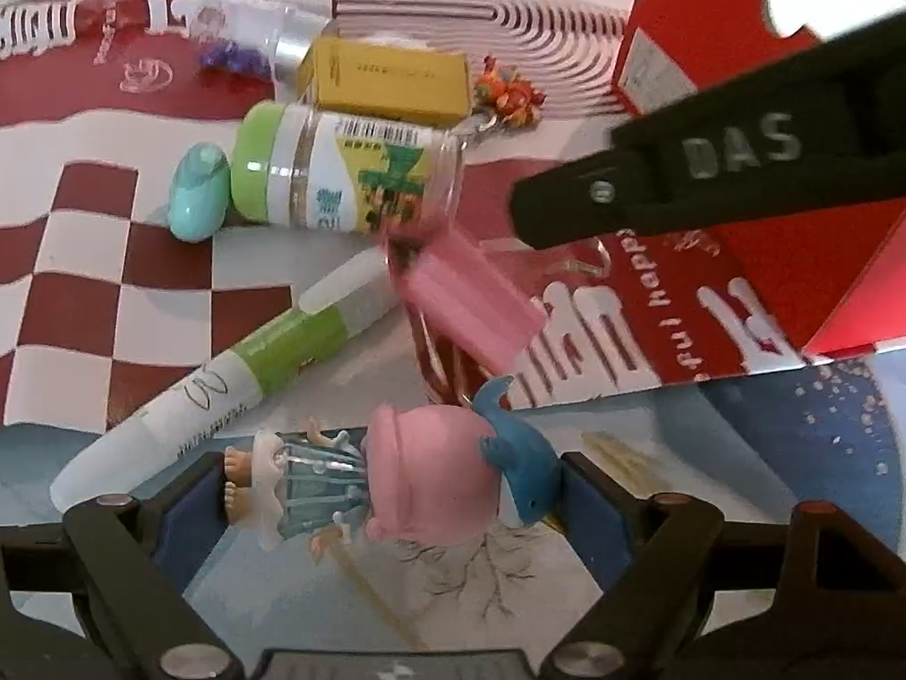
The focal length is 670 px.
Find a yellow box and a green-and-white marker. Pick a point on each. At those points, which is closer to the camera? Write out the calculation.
Yellow box: pixel (343, 76), depth ≈ 26.4 cm
Green-and-white marker: pixel (353, 298), depth ≈ 21.1 cm
Compare the depths: 21.1 < 26.4
Closer to the camera: green-and-white marker
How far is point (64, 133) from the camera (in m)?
0.273
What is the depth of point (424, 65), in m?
0.279
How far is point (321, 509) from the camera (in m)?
0.131
